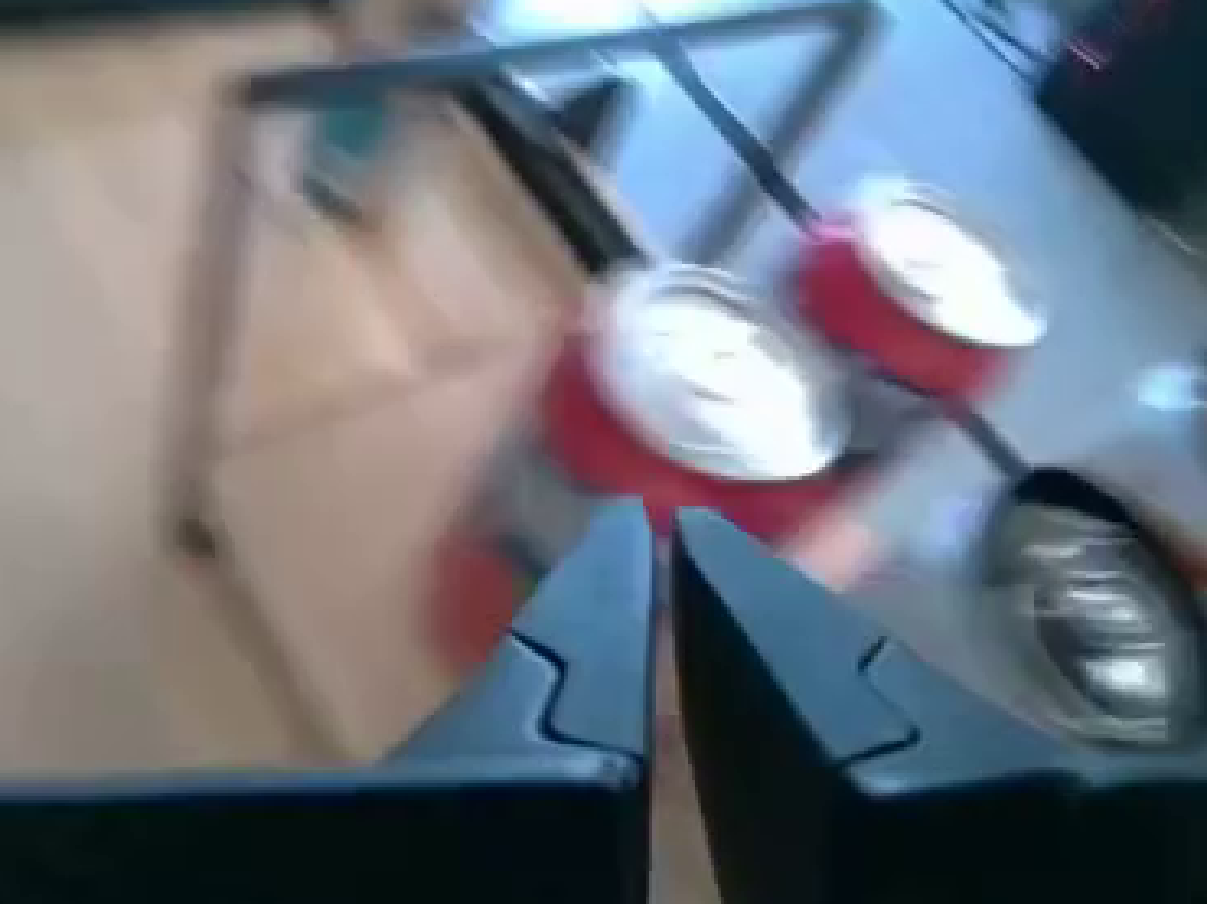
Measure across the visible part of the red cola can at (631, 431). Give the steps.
True size ≈ 8.5 cm
Edge pixels: (477, 493), (829, 354)
Size in pixels = √((829 - 477)² + (493 - 354)²) = 378 px
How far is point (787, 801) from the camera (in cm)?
6.8
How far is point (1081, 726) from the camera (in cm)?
15.9
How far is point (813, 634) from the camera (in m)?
0.075
